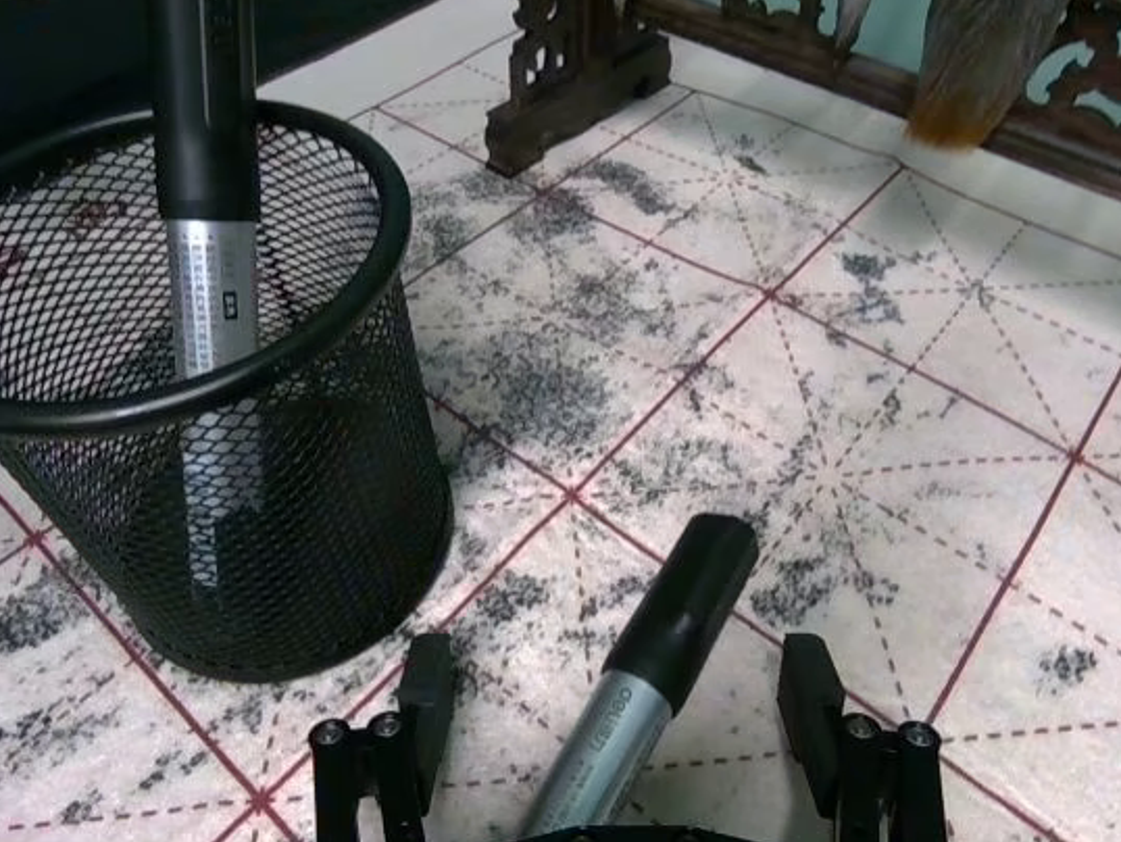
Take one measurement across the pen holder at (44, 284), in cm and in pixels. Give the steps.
True span ≈ 12.4 cm
Edge pixels: (137, 115), (215, 676)
Span in pixels = √((215 − 137)² + (676 − 115)²) = 566 px
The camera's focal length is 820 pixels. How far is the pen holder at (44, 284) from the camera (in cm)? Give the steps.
Depth = focal length × true span / span in pixels = 820 × 12.4 / 566 = 18.0 cm
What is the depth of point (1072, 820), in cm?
16.8
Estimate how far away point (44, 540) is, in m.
0.212
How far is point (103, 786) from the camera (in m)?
0.173
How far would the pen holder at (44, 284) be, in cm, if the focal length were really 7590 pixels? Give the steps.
Depth = focal length × true span / span in pixels = 7590 × 12.4 / 566 = 166.3 cm
